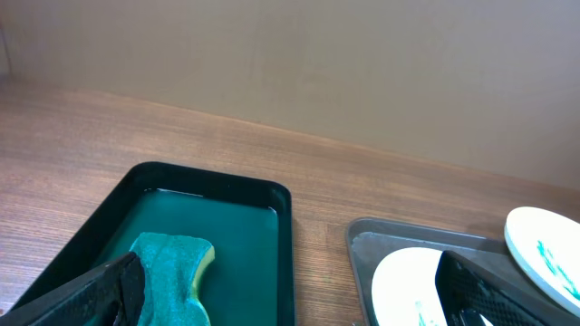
1. Turn this photo upside down. Is the green sponge near 176,256 then to the right or left of the gripper?
right
2. Suppose the robot wants the tray near 172,199 dead centre in its view. Should it rotate the camera left or right?
left
3. If the tray near 172,199 were pushed to the left in the image, would it end up nearer the photo's centre?
no
